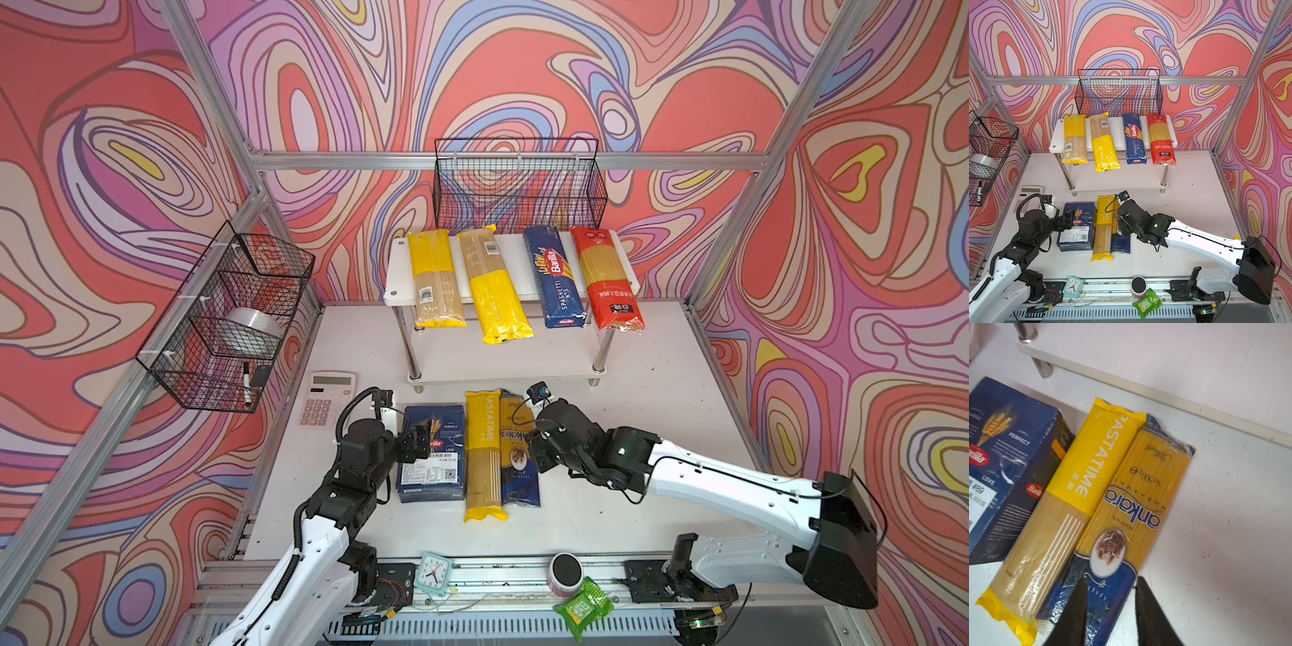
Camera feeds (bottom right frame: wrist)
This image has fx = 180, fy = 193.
(1) Robot, how far forward along the gripper's axis is the blue-gold bag at pixel <1128, 495> from your fingertips? Give it in centimetres. Leave out the unit.
Solution: 14.0
(2) What side-to-side motion aligns the claw with the blue-gold bag at pixel <1128, 495>? Give it in centimetres.
Solution: right by 2.8
